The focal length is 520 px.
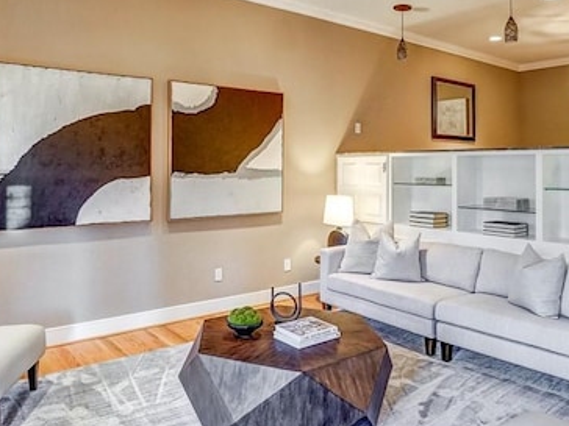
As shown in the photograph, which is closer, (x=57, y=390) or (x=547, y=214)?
(x=57, y=390)

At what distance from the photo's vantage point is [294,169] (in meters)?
5.33

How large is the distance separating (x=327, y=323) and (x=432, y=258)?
64.7 inches

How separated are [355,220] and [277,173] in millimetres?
983

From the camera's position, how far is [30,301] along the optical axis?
3915 millimetres

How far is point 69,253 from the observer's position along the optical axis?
407 cm

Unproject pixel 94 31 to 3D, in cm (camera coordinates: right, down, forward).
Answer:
(-144, -138, 410)

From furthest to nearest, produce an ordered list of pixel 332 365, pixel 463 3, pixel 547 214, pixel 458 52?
pixel 458 52, pixel 463 3, pixel 547 214, pixel 332 365

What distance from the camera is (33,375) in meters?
3.19

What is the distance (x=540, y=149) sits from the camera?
3785 mm

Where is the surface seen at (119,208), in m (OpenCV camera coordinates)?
(-1.29, -0.03, 4.20)

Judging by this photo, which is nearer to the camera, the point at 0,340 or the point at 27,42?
the point at 0,340

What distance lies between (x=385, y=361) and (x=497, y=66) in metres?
6.21

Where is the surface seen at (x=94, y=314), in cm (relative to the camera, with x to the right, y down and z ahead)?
(-150, 81, 420)

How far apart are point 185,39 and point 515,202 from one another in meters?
3.10

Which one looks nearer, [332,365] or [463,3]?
[332,365]

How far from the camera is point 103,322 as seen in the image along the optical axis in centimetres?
423

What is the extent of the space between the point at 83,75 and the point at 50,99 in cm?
30

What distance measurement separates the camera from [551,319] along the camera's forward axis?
3.10 m

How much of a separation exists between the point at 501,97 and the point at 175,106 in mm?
5229

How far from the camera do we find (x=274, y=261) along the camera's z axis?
5.23 metres

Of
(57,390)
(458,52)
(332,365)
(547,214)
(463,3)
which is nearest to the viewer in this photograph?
(332,365)

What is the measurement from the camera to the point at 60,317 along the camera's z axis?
4049 millimetres
